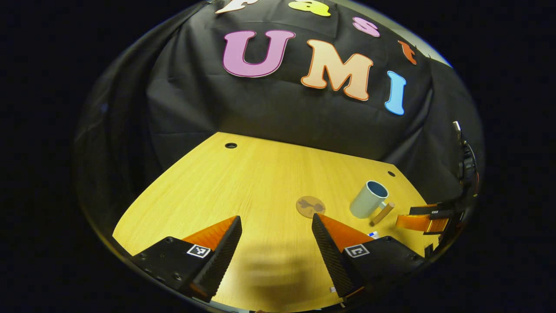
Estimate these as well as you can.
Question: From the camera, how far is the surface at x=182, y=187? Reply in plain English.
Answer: 12.1in.

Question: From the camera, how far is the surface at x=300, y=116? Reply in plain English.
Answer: 24.6in.

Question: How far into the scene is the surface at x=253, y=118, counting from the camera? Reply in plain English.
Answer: Somewhere near 25.4in.

